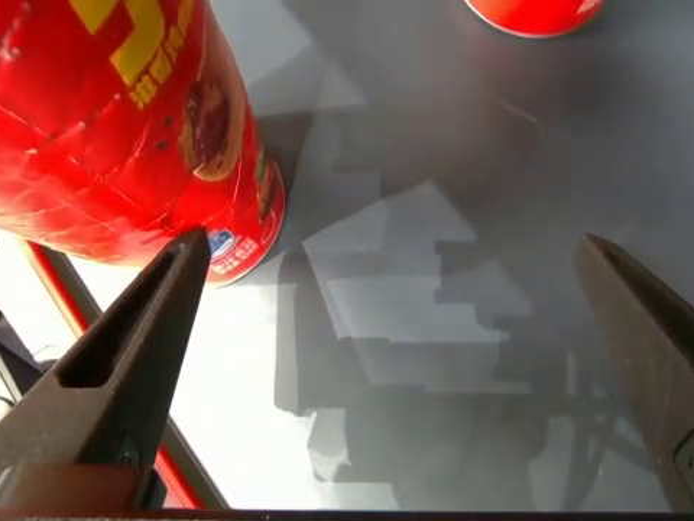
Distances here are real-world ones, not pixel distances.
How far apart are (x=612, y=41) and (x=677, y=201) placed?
0.265 ft

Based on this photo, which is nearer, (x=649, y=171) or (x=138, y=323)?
(x=138, y=323)

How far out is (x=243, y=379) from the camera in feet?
0.634

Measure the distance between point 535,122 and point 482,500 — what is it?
16.5 centimetres

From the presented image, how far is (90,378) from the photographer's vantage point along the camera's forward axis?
7.9 cm

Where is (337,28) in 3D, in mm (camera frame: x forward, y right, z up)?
(214, -4, 106)

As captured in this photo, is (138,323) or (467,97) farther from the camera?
(467,97)

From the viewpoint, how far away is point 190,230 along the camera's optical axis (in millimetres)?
123

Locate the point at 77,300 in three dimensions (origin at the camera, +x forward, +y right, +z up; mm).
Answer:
(187, -105, -16)

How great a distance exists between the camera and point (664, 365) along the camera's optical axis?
0.270 ft

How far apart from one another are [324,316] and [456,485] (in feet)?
0.281

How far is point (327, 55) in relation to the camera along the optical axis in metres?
0.215

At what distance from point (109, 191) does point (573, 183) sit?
19.2cm

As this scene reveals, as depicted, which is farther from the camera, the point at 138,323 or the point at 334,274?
the point at 334,274

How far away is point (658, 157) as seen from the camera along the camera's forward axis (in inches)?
8.39

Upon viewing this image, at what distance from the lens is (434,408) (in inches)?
7.53

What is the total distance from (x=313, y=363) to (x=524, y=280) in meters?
0.098

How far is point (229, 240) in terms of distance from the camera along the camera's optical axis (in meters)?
0.155

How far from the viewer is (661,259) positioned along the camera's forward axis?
0.675ft

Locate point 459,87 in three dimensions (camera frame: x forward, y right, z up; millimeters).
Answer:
(213, 51, 79)

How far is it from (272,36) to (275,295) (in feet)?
0.392
